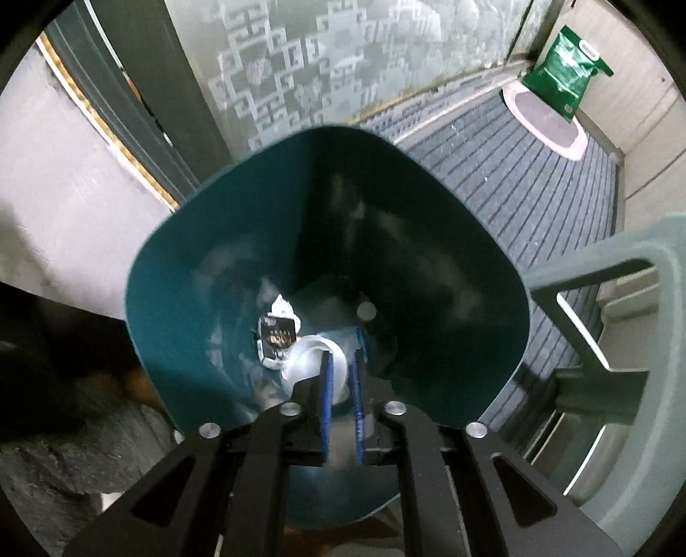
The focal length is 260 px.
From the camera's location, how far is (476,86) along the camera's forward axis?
0.49 metres

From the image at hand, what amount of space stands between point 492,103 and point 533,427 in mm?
910

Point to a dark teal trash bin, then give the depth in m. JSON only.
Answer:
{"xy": [180, 274], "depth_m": 0.185}

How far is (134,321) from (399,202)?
0.21m

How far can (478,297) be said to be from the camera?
0.19 meters

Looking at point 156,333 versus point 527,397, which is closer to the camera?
point 156,333

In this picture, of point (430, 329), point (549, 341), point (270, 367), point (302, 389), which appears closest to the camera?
point (302, 389)

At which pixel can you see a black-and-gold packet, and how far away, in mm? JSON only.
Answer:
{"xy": [277, 339], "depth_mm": 359}

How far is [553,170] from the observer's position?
0.52m

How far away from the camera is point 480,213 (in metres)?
0.47

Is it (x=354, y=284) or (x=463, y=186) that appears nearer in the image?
(x=354, y=284)

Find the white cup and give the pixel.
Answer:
(307, 358)

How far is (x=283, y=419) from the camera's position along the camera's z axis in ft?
0.24

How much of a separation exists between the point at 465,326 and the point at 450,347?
0.103 feet

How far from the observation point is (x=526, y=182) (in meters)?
0.50

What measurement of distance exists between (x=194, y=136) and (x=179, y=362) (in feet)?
0.65

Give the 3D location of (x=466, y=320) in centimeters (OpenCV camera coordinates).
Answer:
(10.7, 2.7, 20.8)

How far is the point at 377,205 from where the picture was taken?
225 mm

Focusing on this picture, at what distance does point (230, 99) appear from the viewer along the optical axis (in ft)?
0.61

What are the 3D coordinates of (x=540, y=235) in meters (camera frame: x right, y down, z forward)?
(0.454, -0.121, 0.467)
